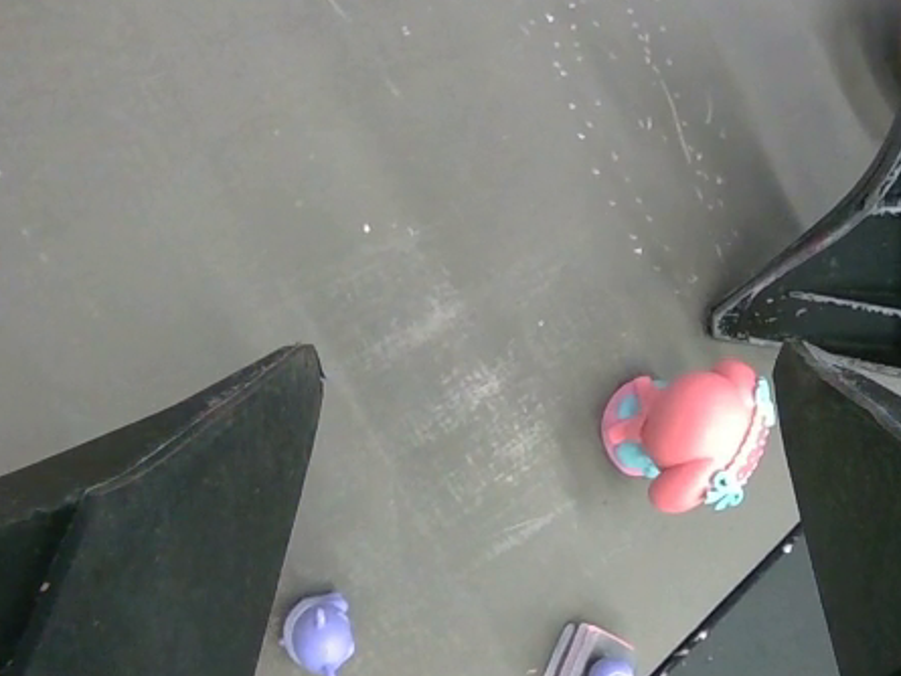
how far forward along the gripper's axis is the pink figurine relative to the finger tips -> ~1.7in
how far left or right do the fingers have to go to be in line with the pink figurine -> 1.9in right
